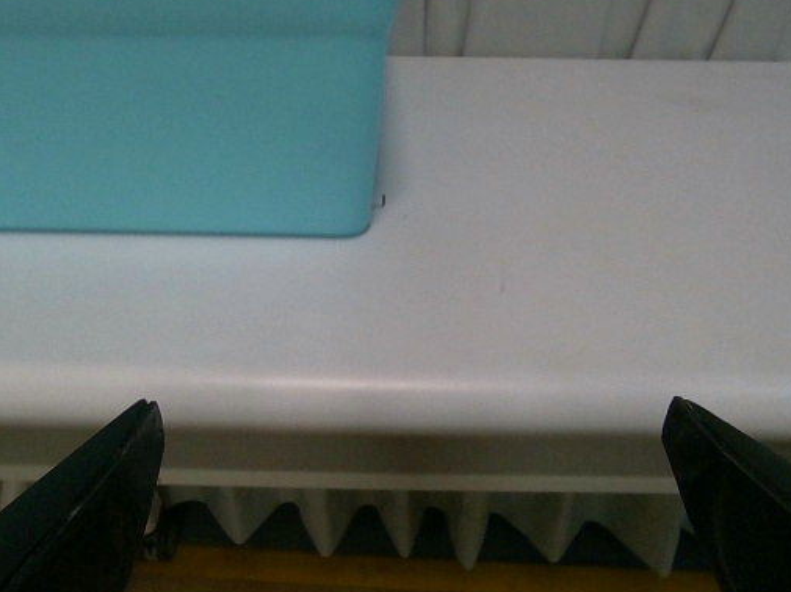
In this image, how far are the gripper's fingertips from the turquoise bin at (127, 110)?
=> Around 22.5 centimeters, I'd say.
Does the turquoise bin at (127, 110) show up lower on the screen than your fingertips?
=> No.
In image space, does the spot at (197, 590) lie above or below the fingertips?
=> In the shot, the spot at (197, 590) is below the fingertips.
